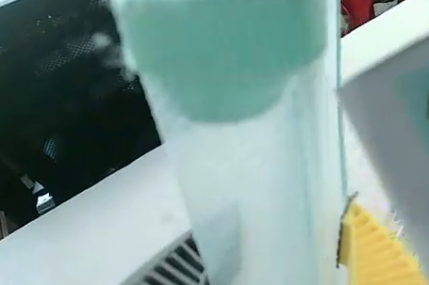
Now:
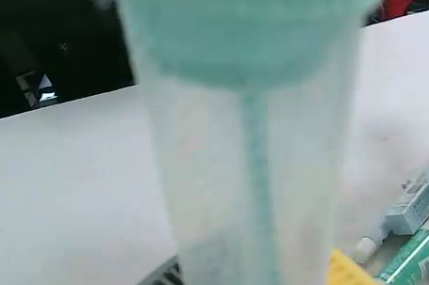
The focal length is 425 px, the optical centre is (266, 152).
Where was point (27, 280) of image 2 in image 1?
out of view
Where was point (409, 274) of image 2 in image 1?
out of view
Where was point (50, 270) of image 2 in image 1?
out of view
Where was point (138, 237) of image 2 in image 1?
out of view
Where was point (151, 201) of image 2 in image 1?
out of view
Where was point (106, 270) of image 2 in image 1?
out of view
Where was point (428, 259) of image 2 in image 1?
out of view
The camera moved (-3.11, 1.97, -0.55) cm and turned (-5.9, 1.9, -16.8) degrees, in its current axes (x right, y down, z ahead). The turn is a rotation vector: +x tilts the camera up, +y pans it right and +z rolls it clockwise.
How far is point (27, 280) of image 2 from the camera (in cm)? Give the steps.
In image 1: out of view, so can't triangulate
Depth ≈ 26.5 cm
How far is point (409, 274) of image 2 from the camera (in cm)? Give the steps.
In image 1: out of view, so can't triangulate
Depth ≈ 23.5 cm
